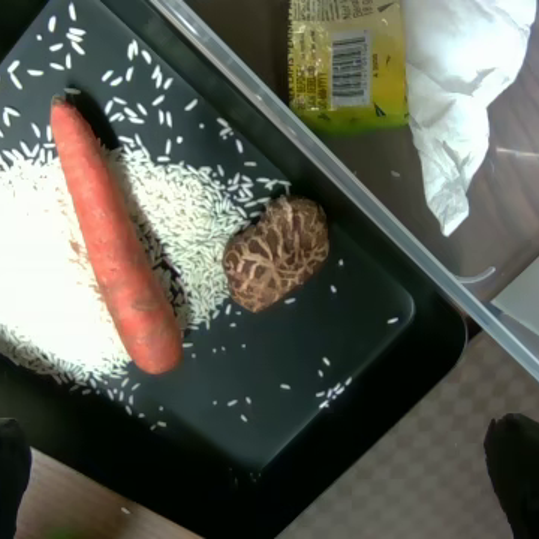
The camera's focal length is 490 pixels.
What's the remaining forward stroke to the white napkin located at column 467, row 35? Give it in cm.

17.2 centimeters

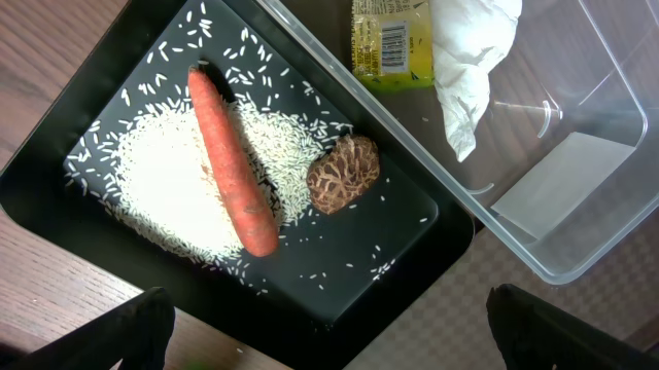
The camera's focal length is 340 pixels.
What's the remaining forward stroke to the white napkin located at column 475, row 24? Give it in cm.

17.2 centimeters

